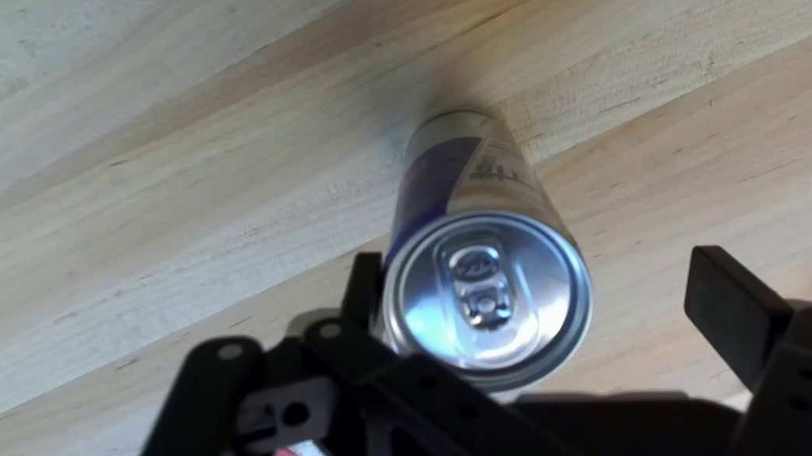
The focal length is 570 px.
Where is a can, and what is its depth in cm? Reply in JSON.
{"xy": [487, 295], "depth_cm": 14.2}
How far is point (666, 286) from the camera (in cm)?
28.4
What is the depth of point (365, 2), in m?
0.239
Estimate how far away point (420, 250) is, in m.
0.141
